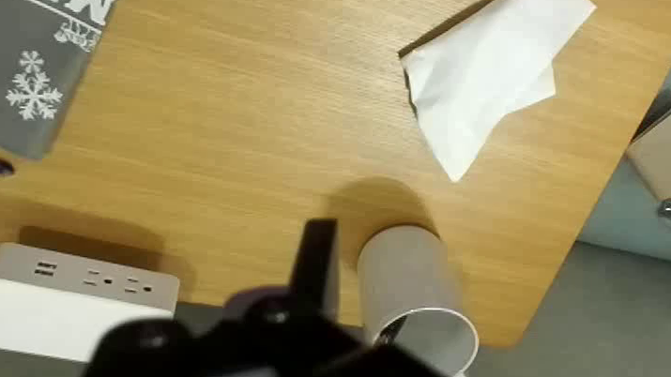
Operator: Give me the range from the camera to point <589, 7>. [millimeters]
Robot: 525 mm or so.
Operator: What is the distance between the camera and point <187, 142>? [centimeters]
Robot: 57.1 cm or so.
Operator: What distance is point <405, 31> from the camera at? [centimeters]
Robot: The depth is 52.9 cm.
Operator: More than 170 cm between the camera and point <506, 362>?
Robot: no
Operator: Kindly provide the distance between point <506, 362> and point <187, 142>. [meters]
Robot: It's about 0.509 m.
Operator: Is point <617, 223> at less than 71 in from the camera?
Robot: yes
